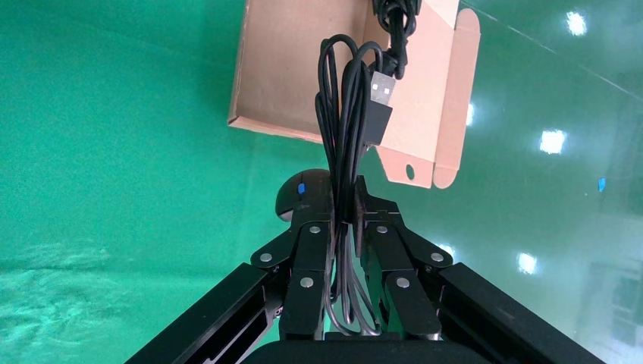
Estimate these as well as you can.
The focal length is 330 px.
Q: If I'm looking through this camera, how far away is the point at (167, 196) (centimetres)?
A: 38.2 centimetres
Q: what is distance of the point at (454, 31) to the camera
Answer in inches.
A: 21.3 inches
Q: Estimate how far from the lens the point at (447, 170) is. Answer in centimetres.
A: 55.6 centimetres
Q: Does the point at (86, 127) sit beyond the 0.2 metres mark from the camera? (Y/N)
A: Y
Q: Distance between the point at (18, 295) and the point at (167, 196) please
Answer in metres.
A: 0.168 metres
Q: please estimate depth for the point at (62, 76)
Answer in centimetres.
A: 33.0 centimetres
